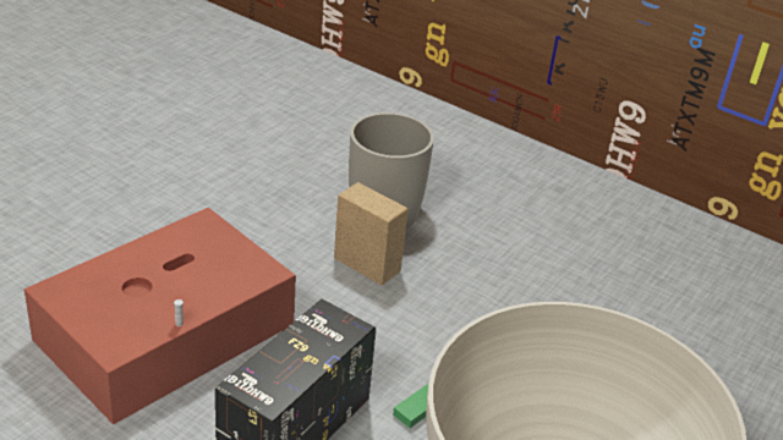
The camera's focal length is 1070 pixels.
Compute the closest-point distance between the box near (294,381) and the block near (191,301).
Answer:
approximately 4.4 centimeters
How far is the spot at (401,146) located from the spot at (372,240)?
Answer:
approximately 11.4 centimeters
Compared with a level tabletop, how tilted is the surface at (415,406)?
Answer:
approximately 0°
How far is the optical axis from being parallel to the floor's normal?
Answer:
approximately 53°
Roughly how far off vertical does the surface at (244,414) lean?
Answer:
approximately 0°
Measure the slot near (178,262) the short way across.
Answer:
approximately 1.0 centimeters
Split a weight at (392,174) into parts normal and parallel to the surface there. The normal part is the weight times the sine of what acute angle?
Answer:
approximately 1°
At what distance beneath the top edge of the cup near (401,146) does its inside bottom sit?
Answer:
approximately 6.7 centimeters
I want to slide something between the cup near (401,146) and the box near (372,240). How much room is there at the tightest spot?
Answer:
approximately 2.0 centimeters
